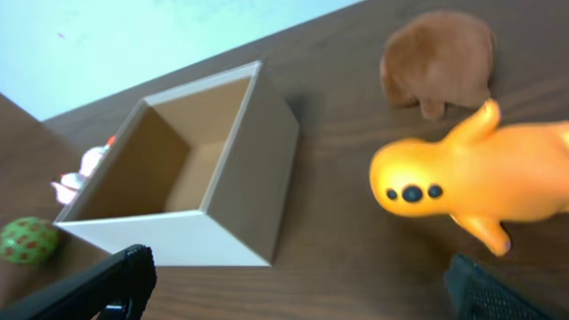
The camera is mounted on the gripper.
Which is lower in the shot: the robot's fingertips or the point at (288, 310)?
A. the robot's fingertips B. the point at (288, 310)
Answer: B. the point at (288, 310)
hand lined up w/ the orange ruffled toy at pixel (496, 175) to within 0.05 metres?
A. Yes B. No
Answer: B. No
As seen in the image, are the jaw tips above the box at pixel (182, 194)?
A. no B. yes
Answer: A. no
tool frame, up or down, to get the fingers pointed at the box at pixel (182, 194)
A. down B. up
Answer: A. down
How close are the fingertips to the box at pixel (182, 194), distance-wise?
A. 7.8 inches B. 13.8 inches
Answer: B. 13.8 inches
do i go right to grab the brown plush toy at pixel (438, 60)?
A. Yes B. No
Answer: A. Yes
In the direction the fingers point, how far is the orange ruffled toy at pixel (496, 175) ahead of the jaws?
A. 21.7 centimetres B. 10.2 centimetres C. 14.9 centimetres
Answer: B. 10.2 centimetres
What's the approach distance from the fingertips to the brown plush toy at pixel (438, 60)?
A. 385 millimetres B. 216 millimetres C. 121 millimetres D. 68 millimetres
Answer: B. 216 millimetres
